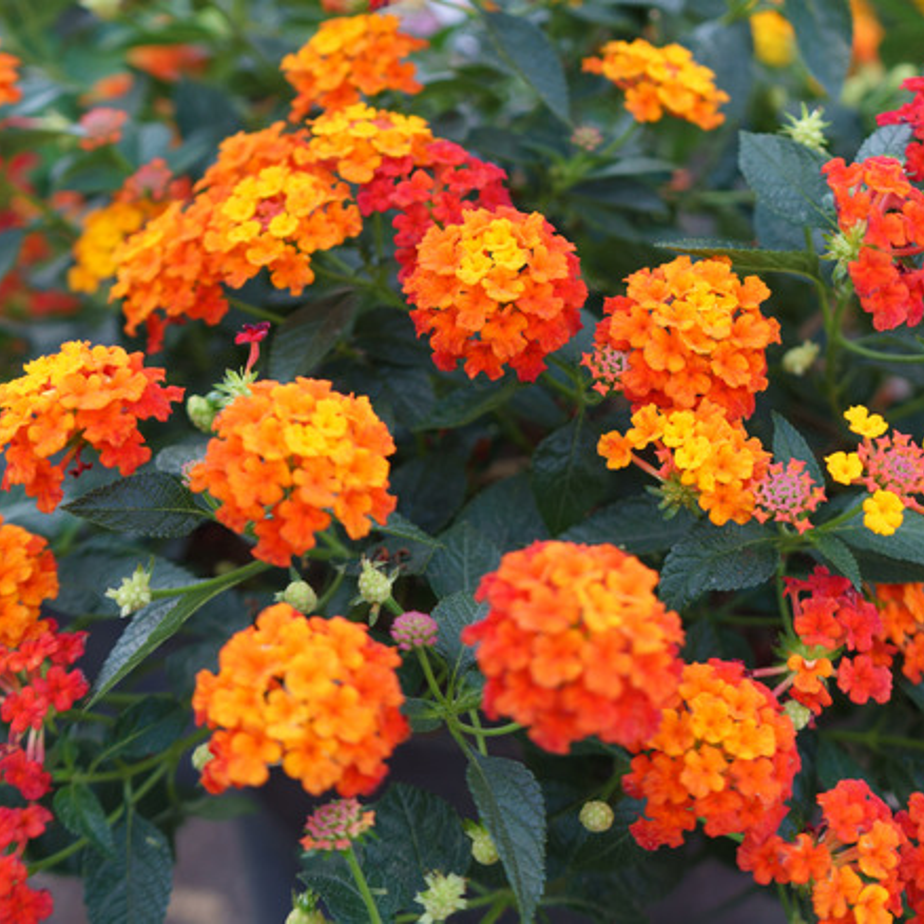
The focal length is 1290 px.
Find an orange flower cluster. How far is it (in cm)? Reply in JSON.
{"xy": [300, 705], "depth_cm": 23.8}
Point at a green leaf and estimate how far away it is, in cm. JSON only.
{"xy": [142, 507], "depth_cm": 28.6}
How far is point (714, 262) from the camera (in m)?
0.298
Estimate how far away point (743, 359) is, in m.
0.288
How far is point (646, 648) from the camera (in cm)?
23.1
